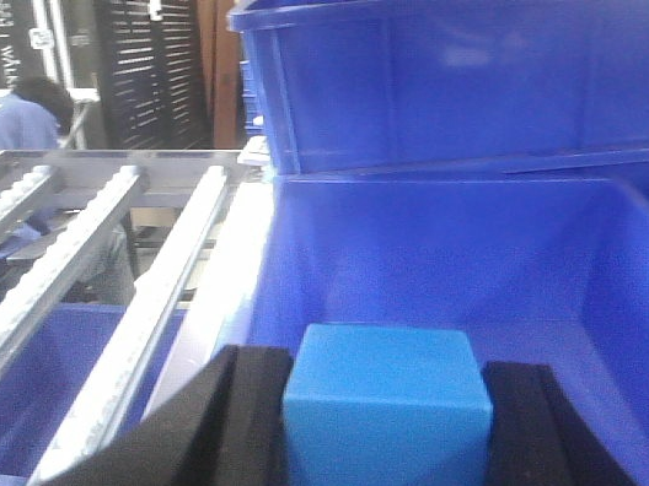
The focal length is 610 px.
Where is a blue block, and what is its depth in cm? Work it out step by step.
Position in the image: (389, 405)
Edges: (289, 447), (485, 449)
Size in the image = sqrt((485 - 289)^2 + (449 - 447)^2) = 196 px
True size ≈ 3.3 cm
Depth = focal length * true size / size in the image = 610 * 3.3 / 196 = 10.3 cm
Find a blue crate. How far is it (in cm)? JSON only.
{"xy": [366, 82], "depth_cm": 57.3}
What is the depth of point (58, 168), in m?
1.06
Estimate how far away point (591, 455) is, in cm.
9.0
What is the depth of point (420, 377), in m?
0.11
